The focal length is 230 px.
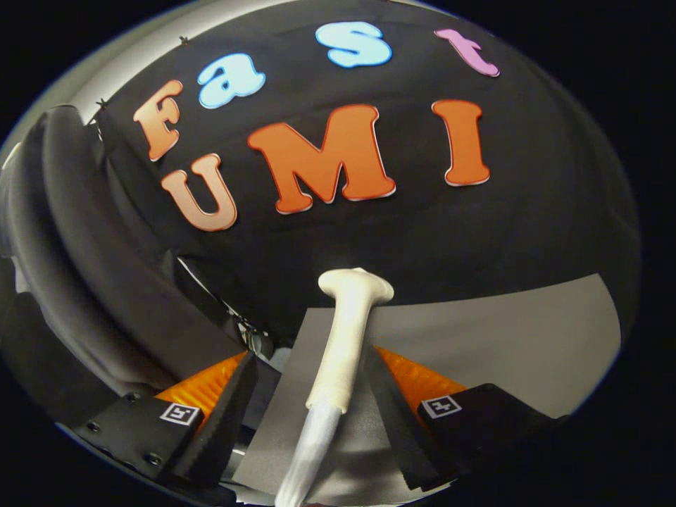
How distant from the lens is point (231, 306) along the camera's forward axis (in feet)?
4.148

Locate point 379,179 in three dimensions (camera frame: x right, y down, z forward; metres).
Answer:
(0.138, -0.268, 0.695)

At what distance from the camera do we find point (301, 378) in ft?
0.762

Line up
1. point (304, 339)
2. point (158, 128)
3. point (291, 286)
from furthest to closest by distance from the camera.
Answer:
point (291, 286) → point (158, 128) → point (304, 339)

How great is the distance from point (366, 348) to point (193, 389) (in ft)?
0.733

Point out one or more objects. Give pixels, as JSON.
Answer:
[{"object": "bare grey tabletop", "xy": [520, 338]}]

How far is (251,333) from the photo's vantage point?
1.297m

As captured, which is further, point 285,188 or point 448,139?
point 285,188

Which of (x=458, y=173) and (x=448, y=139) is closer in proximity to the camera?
(x=448, y=139)

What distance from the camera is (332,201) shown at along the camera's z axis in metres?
0.764

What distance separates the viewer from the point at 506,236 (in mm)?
739

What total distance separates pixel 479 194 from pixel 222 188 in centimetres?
92.7

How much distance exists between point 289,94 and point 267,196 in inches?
16.57

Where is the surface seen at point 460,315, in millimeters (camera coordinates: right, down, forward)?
(170, 92, 273)

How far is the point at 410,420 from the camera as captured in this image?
66 millimetres

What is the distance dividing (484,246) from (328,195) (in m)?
0.645

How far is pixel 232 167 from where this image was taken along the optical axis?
2.300 feet

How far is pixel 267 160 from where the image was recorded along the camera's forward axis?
681 millimetres
